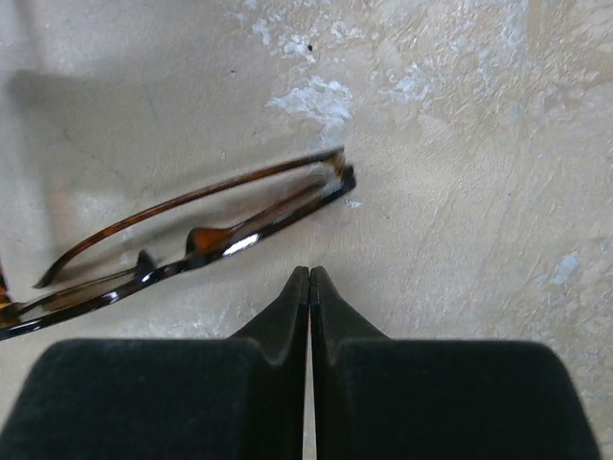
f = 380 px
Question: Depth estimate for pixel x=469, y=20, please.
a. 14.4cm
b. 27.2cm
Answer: a. 14.4cm

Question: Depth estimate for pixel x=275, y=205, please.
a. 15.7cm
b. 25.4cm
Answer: a. 15.7cm

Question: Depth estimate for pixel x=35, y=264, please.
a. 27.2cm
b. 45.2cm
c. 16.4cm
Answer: c. 16.4cm

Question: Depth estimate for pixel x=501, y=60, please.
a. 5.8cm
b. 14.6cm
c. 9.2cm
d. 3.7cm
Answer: b. 14.6cm

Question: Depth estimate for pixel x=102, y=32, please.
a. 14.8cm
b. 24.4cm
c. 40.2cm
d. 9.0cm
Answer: a. 14.8cm

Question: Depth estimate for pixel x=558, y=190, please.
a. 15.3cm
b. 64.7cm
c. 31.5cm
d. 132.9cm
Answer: a. 15.3cm

